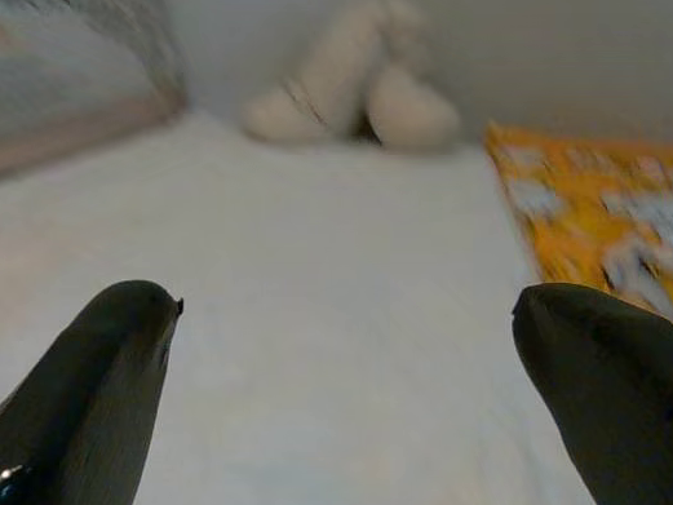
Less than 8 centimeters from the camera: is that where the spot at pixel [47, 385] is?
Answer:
yes
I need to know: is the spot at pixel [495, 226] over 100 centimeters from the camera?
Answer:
no
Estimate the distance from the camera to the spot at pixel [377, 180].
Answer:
It's about 90.2 centimeters away.
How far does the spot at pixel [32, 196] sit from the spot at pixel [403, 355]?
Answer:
About 61.9 centimeters apart.
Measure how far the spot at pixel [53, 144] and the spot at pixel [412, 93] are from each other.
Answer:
The distance is about 68.4 centimeters.
